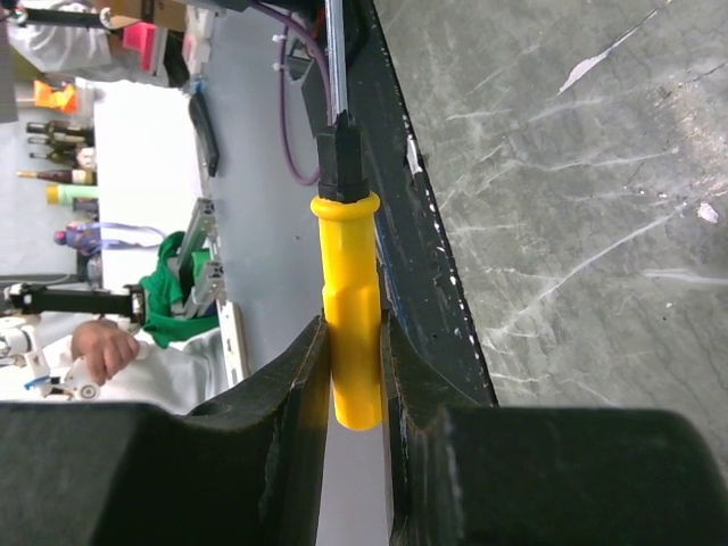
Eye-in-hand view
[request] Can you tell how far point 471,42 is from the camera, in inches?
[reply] 10.5 inches
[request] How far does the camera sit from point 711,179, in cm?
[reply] 16.6 centimetres
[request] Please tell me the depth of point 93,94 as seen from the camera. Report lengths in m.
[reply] 2.441 metres
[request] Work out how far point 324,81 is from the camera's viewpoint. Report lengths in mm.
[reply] 408 millimetres
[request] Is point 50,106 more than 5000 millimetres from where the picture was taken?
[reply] no
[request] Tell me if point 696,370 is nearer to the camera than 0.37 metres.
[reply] yes
